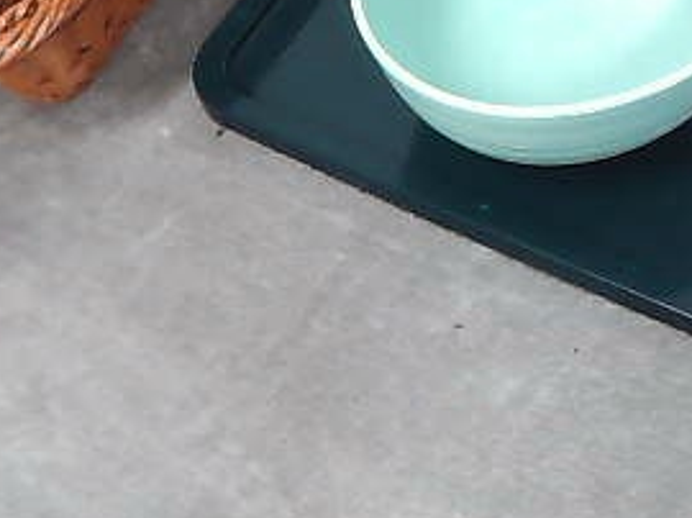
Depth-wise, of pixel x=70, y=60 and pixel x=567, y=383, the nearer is pixel x=567, y=383.
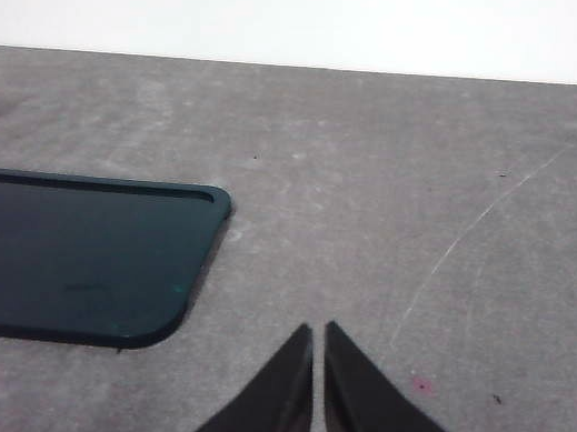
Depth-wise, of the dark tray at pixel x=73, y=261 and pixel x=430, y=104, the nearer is the dark tray at pixel x=73, y=261.
